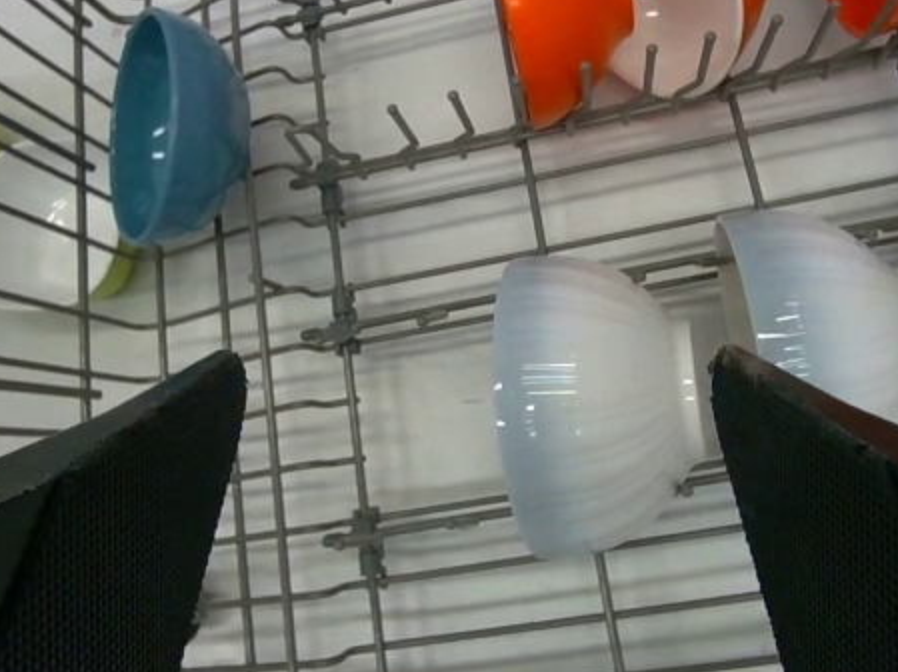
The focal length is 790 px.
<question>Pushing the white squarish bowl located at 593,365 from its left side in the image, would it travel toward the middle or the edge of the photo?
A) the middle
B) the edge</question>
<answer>B</answer>
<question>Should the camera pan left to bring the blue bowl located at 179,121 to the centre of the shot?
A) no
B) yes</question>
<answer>B</answer>
